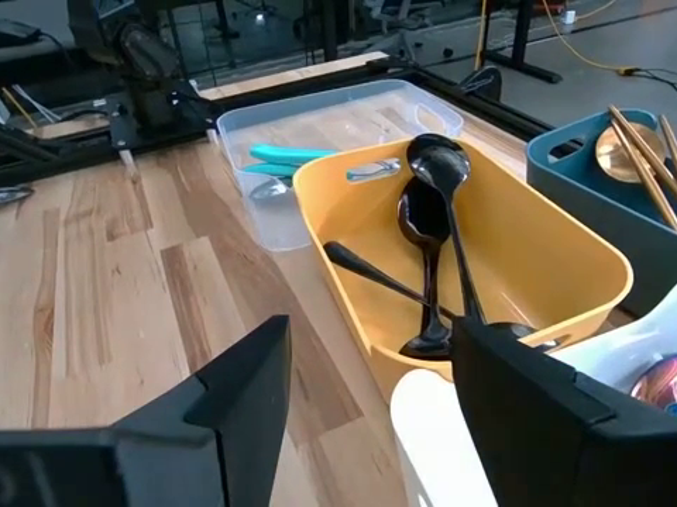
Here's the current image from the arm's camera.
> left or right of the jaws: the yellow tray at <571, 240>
Right
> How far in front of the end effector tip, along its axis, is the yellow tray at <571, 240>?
Roughly 15.6 centimetres
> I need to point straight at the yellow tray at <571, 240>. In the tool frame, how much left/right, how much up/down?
Right by 12.8 centimetres and down by 3.1 centimetres
